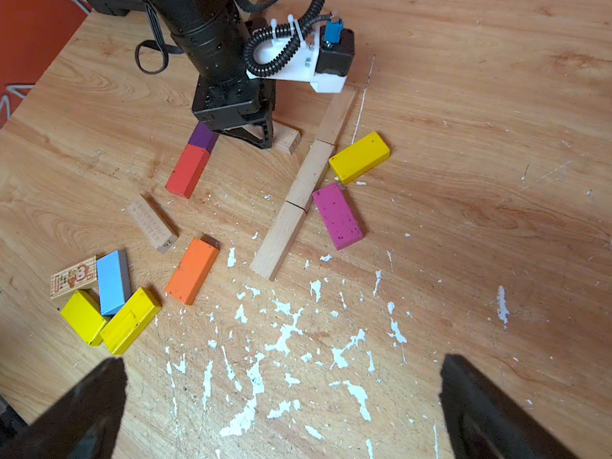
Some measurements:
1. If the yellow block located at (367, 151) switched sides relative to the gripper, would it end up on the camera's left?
Yes.
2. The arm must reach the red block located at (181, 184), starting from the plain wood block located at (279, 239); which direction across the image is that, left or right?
Left.
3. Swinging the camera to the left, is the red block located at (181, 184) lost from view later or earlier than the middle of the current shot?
Later.
